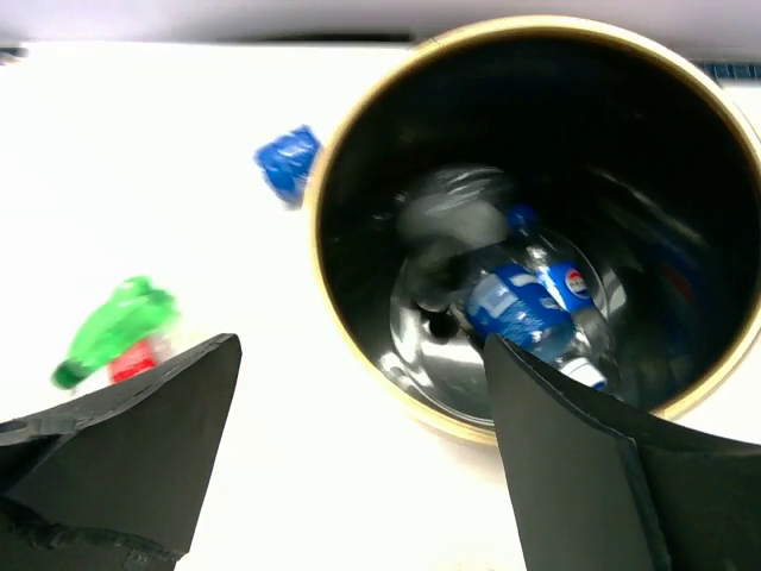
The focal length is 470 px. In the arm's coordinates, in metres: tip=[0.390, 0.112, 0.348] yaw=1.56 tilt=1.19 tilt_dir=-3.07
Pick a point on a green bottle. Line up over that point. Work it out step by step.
Green bottle: pixel (138, 309)
Where the gripper would land: (439, 405)
Offset right in the image ≈ -0.313 m
Offset up in the image ≈ 0.096 m
Image right, in the arm's axes = (cos(yaw), sin(yaw)) = (cos(1.56), sin(1.56)) = (0.011, 1.000)
Image up, in the arm's axes = (-sin(yaw), cos(yaw)) = (-1.000, 0.011)
Move = offset right * image right + offset up * image up = -0.313 * (0.011, 1.000) + 0.096 * (-1.000, 0.011) = (-0.099, -0.312) m
Target = tip + move = (0.390, 0.112) + (-0.099, -0.312) = (0.291, -0.200) m
Distance to move = sqrt((-0.099)^2 + (-0.312)^2) = 0.327 m
Lined up before moving (within 0.02 m)? 0.327 >= 0.02, so no
